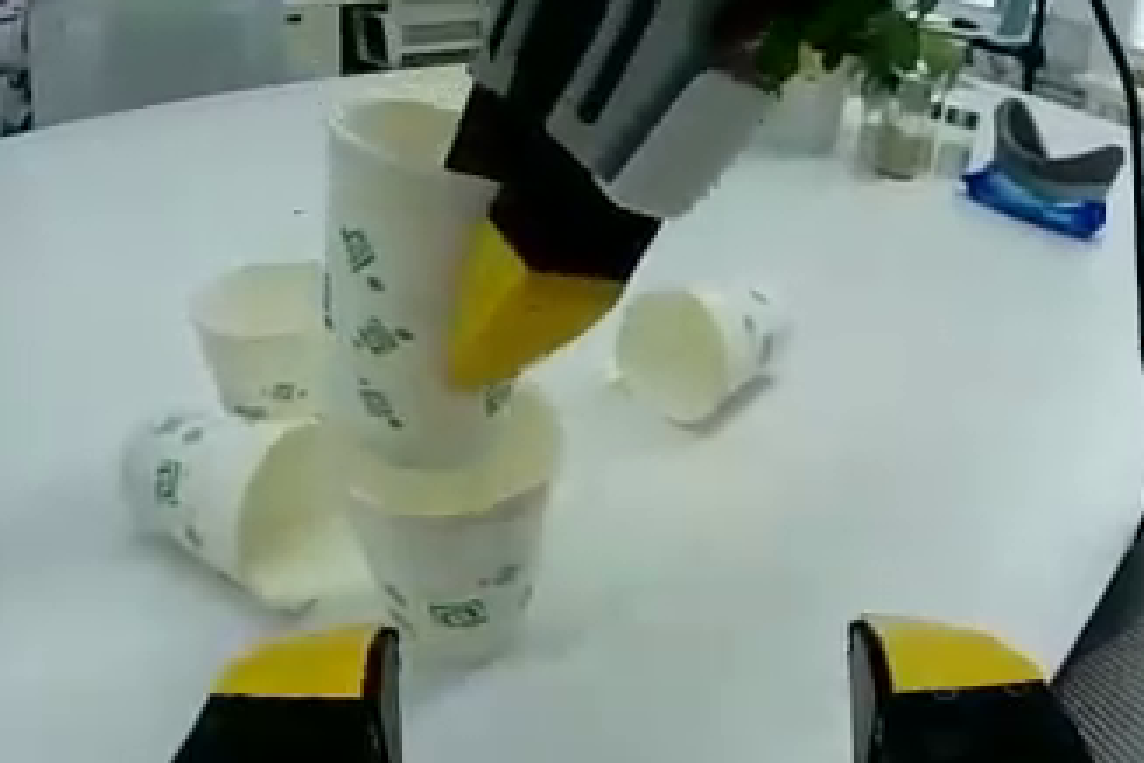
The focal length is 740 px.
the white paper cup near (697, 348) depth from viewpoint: 37.6 centimeters.
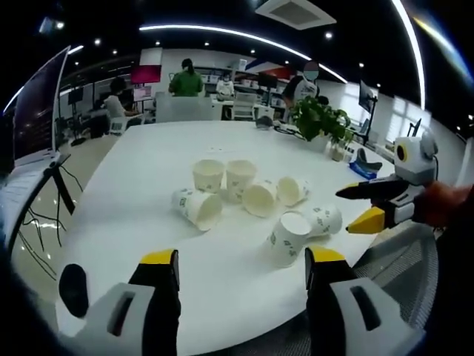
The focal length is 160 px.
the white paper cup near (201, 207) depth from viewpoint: 26.9 centimeters.
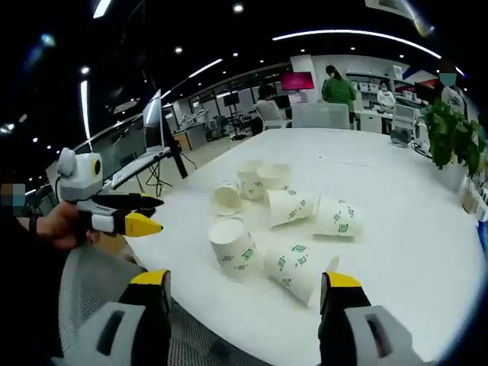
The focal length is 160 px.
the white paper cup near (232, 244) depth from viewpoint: 19.5 centimeters.
